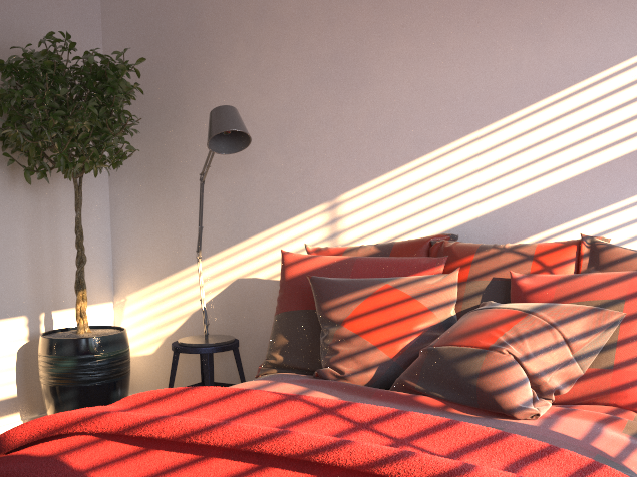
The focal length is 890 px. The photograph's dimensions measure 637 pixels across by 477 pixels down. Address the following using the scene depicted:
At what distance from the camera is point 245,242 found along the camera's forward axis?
4684 mm

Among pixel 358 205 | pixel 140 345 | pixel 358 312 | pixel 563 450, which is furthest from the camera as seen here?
pixel 140 345

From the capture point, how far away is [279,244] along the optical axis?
457 cm

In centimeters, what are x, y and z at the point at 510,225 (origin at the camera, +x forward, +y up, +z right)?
(388, 6, 85)

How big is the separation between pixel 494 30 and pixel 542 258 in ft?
3.48

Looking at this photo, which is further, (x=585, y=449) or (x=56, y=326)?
(x=56, y=326)

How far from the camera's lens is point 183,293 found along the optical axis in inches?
194

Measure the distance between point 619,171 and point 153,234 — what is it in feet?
8.52

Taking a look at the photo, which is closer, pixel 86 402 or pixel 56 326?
pixel 86 402

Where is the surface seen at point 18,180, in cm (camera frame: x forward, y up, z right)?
(468, 29, -152)

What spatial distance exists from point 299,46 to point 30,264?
179 centimetres

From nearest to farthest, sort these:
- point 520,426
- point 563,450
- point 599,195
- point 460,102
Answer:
point 563,450 < point 520,426 < point 599,195 < point 460,102

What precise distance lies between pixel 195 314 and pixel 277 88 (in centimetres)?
131

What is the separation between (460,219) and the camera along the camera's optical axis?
4002 millimetres

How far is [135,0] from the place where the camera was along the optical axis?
16.4ft

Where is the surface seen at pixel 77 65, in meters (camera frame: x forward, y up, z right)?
(4.61, 0.87, -1.21)

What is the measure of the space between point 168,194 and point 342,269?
158cm

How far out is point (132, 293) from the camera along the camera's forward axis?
16.9 ft

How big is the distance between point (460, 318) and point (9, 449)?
156 cm

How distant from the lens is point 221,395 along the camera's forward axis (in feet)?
8.84

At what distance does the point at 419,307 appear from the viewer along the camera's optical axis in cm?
339

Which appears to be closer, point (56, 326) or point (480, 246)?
point (480, 246)

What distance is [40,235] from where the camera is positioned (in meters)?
4.80
